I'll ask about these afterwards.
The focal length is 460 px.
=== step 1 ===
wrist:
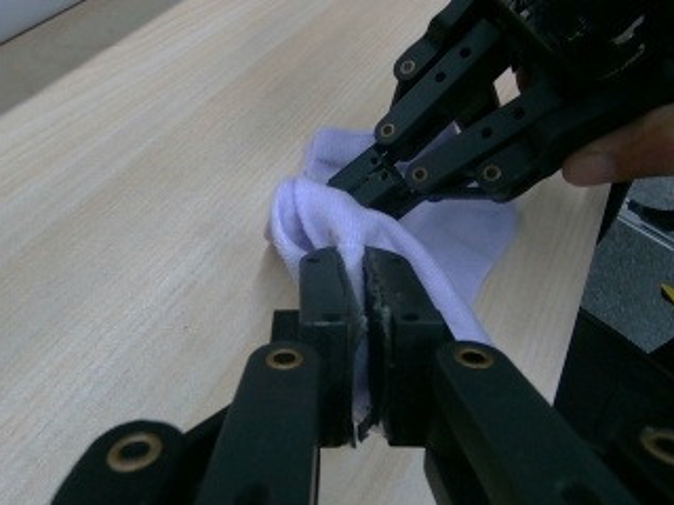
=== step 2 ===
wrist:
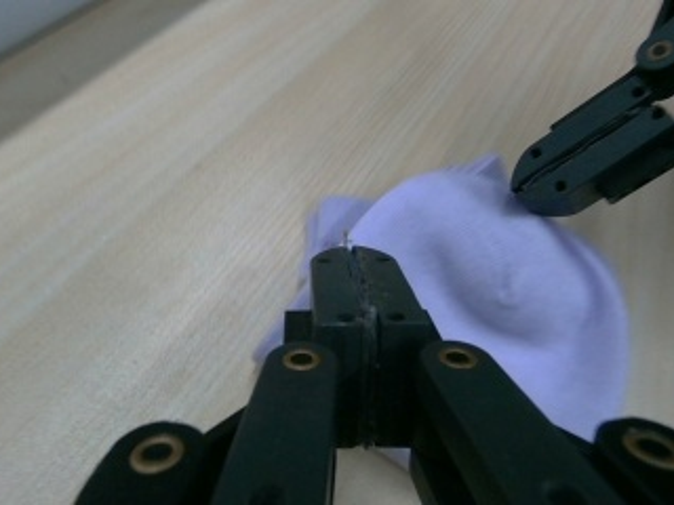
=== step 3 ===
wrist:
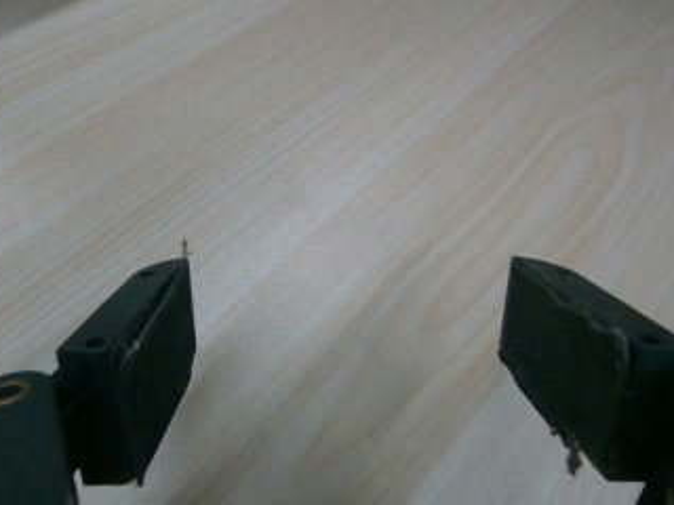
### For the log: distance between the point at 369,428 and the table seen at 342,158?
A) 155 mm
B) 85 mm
B)

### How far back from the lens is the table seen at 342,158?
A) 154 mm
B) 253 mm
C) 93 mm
A)

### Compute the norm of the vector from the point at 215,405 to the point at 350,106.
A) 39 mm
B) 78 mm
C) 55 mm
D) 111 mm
D)

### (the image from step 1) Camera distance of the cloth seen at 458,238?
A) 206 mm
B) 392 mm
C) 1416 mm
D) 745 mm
A)

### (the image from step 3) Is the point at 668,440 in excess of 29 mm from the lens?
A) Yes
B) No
A)

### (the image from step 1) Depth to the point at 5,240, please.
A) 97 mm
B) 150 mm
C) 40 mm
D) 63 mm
B)

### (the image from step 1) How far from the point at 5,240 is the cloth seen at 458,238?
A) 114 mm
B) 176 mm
B)

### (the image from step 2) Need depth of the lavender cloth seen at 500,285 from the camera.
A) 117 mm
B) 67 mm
A)

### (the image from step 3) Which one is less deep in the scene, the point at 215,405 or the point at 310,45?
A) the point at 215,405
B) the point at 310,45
A)

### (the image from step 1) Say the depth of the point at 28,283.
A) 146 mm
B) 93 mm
A)

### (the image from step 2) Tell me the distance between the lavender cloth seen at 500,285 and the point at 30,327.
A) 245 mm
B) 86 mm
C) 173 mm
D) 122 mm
D)

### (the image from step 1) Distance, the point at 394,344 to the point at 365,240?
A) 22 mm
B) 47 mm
B)

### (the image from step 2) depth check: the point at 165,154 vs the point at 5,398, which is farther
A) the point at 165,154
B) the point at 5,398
A)

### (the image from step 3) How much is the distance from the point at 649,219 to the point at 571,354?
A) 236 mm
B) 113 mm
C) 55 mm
B)

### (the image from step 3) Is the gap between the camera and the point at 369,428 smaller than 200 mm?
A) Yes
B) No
A)

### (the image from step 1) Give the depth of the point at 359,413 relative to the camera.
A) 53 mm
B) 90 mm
B)

